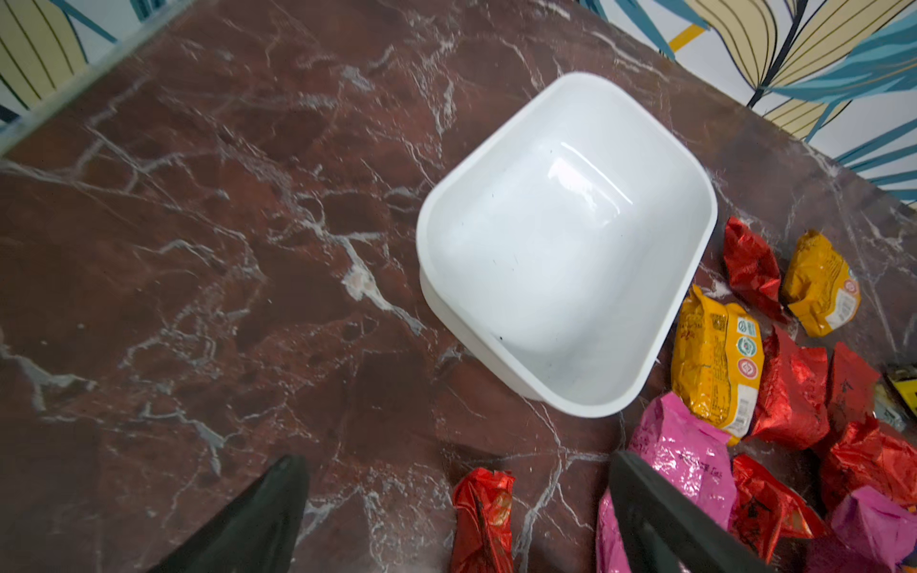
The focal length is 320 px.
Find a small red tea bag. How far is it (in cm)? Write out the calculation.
Pixel: (484, 521)
Opposite edges: (456, 520), (511, 520)
Span in the image = 511 - 456 = 55 px
Actual span ≈ 3.3 cm
Depth = focal length · actual span / span in the image = 320 · 3.3 / 55 = 19.2 cm
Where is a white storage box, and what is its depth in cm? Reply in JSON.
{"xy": [565, 238], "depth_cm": 28.6}
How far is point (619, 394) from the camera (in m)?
0.19
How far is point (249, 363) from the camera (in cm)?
19.5
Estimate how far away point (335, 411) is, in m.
0.20
